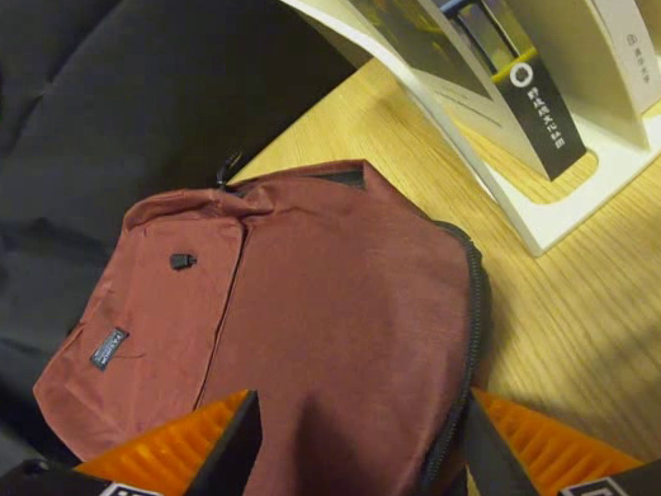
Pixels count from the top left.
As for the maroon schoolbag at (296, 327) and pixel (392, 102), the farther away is pixel (392, 102).
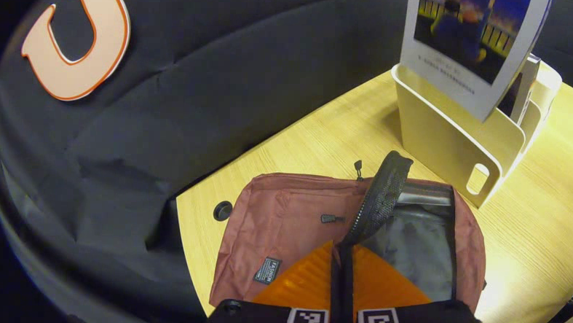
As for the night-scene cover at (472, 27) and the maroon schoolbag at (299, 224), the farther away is the maroon schoolbag.
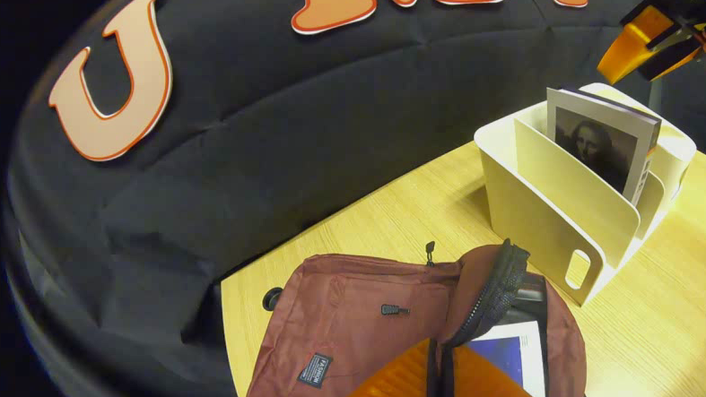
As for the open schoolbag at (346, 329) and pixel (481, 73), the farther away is pixel (481, 73).
